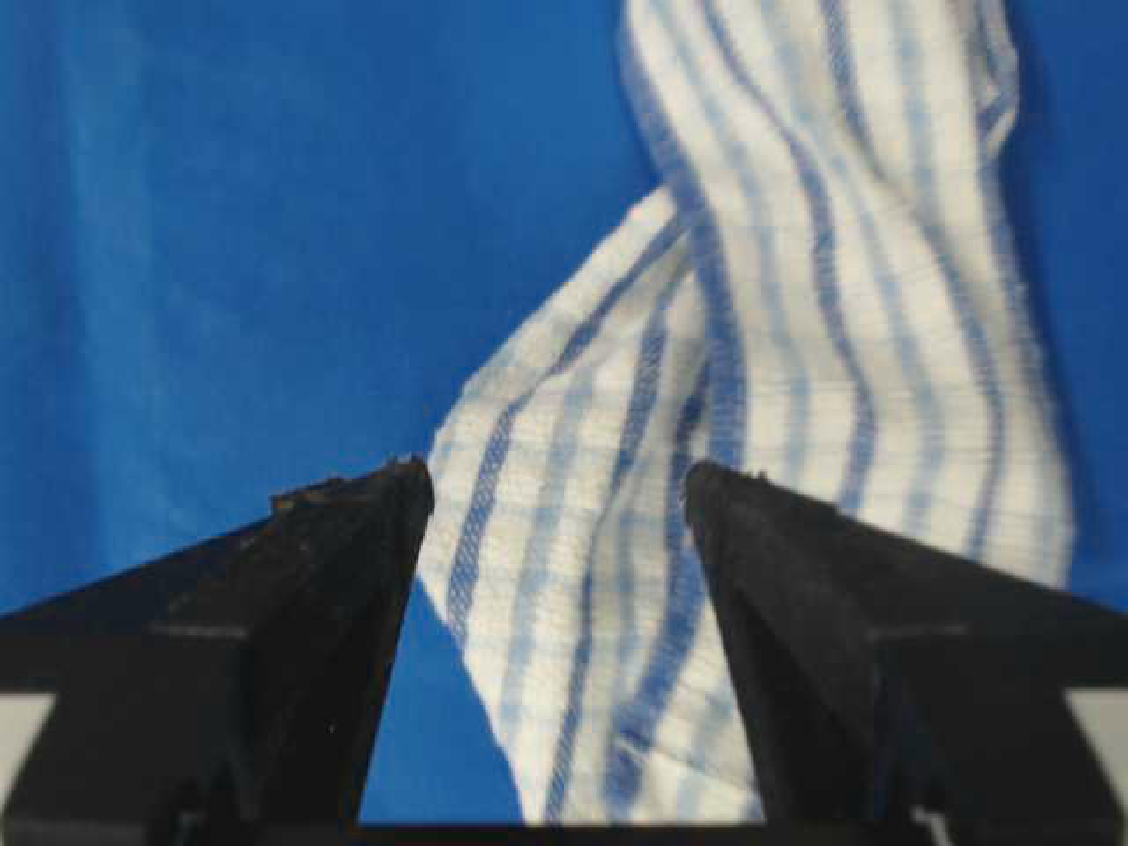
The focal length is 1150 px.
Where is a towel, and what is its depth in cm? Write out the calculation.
Location: (776, 353)
Edge pixels: (452, 411), (1053, 411)
Size in pixels = 1053 - 452 = 601 px
Real size ~ 12.4 cm
Distance = focal length * real size / size in pixels = 1150 * 12.4 / 601 = 23.7 cm
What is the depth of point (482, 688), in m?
0.232
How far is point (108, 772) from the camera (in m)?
0.066
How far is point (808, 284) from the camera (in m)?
0.233
